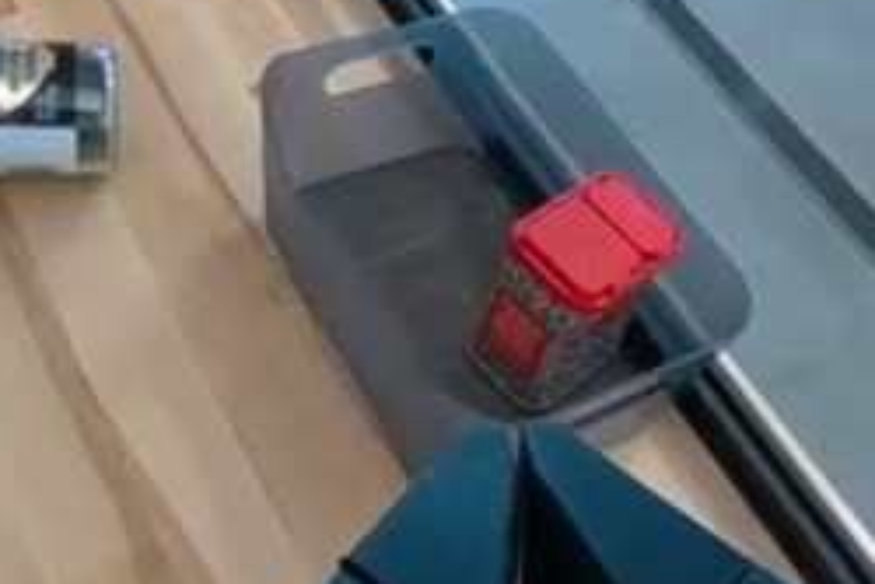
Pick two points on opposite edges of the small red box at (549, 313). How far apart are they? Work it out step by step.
Real size ≈ 10.0 cm
Opposite edges: (501, 390), (630, 186)
Size in the image = √((630 − 501)² + (390 − 186)²) = 241 px
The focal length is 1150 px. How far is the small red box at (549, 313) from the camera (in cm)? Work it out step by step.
Distance = focal length × real size / size in the image = 1150 × 10.0 / 241 = 47.7 cm
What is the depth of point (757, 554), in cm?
47.4
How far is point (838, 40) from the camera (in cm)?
214.5
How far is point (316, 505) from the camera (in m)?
0.451
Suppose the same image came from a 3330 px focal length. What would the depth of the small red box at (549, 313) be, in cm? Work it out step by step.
Distance = focal length × real size / size in the image = 3330 × 10.0 / 241 = 138.2 cm
